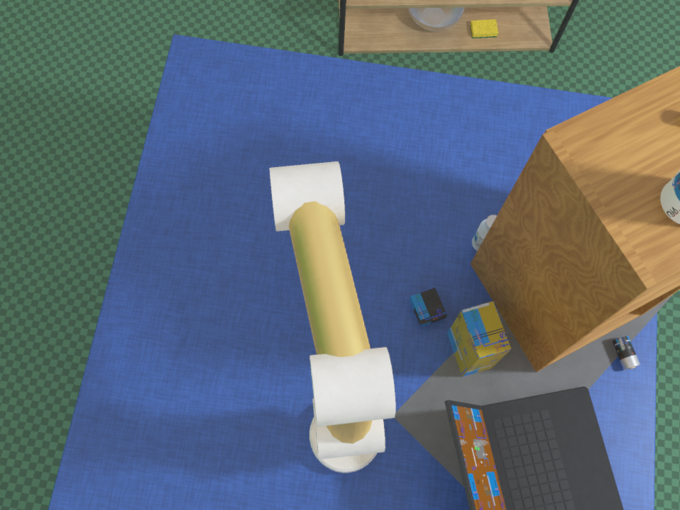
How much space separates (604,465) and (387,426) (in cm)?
41.8

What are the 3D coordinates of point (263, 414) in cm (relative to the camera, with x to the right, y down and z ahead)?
(-14.9, 30.9, 152.4)

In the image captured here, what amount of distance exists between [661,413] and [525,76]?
3.911ft

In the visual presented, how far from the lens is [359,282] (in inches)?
63.75

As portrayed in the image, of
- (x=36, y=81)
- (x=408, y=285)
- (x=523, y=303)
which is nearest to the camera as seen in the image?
(x=523, y=303)

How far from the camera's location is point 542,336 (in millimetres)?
1449

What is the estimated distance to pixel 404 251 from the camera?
5.398 feet

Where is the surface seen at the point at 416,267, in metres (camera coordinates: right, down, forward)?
(0.158, 0.026, 1.634)

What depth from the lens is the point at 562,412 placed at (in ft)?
5.014

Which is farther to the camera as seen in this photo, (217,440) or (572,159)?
(217,440)

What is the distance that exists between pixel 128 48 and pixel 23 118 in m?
0.426

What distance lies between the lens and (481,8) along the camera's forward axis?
278.7cm

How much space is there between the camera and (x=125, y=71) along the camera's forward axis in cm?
268.2

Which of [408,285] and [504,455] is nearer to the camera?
[504,455]

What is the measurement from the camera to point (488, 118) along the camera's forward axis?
1756 millimetres

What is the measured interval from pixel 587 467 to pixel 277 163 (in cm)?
87.8

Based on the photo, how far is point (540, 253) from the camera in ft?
4.259
